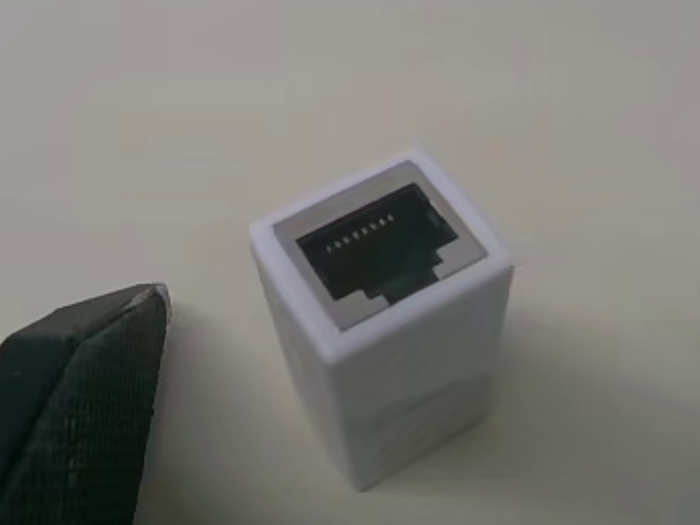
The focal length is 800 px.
Q1. What's the camera depth reading for point <82, 420> (inches)? Just the number.
A1. 2.8

Q2. Judge whether point <366, 248> lies more than 2 in away from the camera. (yes/no)
A2. Yes.

Q3. What's the distance between point <378, 422> and point <558, 517> (inches)? Just the number.
A3. 1.0

Q4. From where this photo was taken, how far away is point <173, 517> (inches)? Just the number.
A4. 3.6

Q5. What's the z-distance of point <366, 217> from the camera (inches)? Just the number.
A5. 3.2

